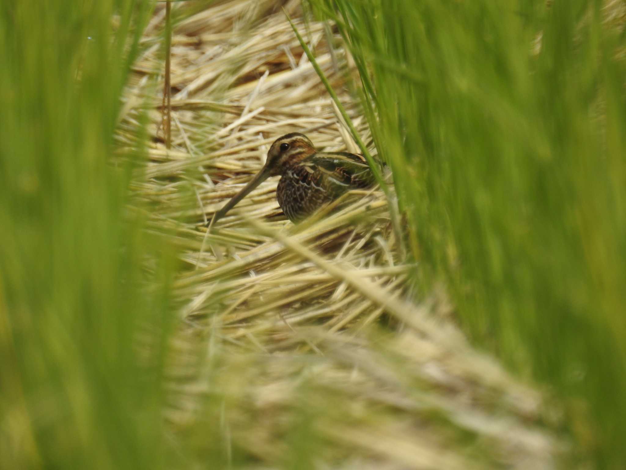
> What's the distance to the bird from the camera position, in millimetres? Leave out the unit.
947
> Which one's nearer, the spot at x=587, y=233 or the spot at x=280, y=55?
spot at x=587, y=233
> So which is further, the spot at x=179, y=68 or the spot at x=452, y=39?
spot at x=179, y=68
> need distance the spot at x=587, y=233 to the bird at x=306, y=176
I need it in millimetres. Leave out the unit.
416
